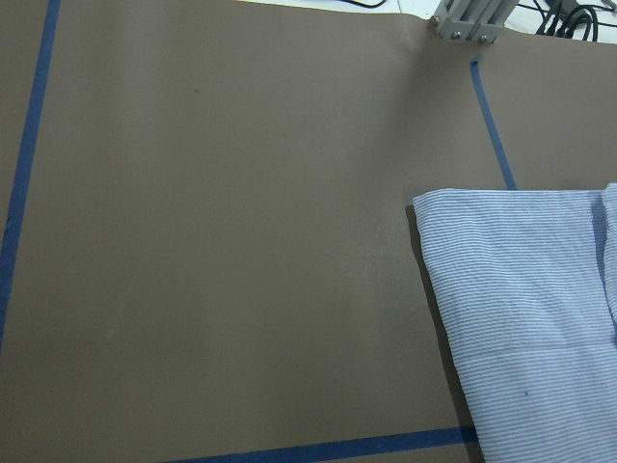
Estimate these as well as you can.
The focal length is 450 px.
Q: The shirt at pixel (521, 288) to the surface at (137, 386), how far?
A: roughly 0.280 m
Q: Let me know the depth of the shirt at pixel (521, 288).
A: It's 0.344 m away.
Q: Okay, how far behind the surface at (57, 177) does the surface at (266, 124) sit?
A: 0.056 m.
Q: Given the surface at (226, 216) and the surface at (137, 386), return the one closer to the camera.
A: Closer: the surface at (137, 386)
Q: Depth of the surface at (325, 214) from the viewer?
A: The depth is 0.343 m.
